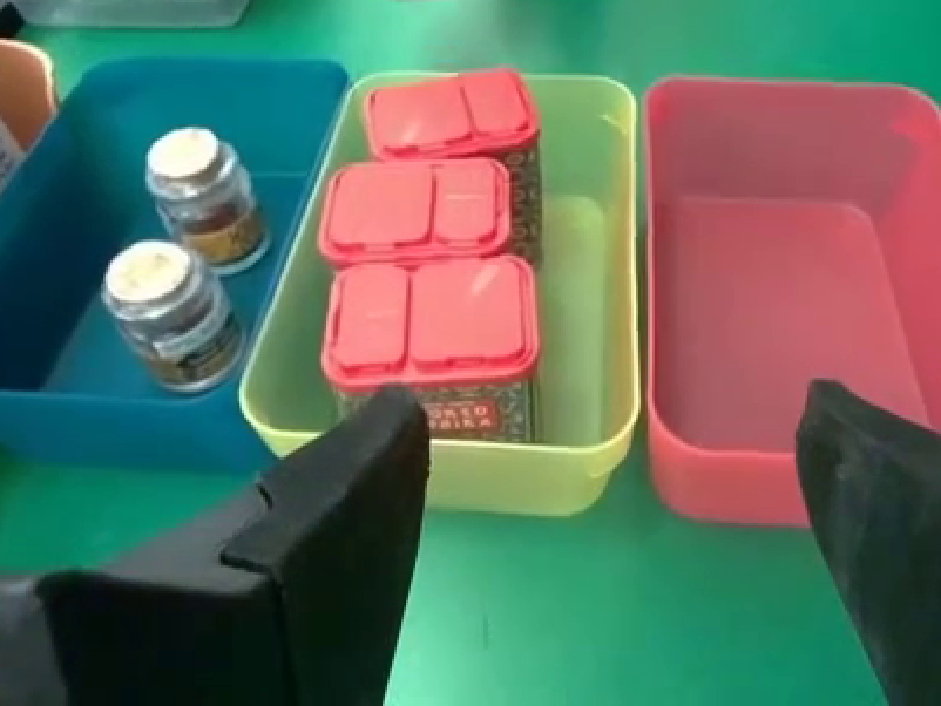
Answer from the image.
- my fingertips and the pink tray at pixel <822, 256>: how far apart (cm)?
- About 28.4 cm
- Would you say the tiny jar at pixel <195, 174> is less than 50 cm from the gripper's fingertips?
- Yes
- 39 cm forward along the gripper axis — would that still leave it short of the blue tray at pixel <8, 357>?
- No
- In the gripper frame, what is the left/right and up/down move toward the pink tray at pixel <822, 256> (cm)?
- Right by 12.4 cm and down by 5.1 cm
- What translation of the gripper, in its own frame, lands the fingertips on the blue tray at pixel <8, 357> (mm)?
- Left by 221 mm, down by 69 mm and forward by 174 mm
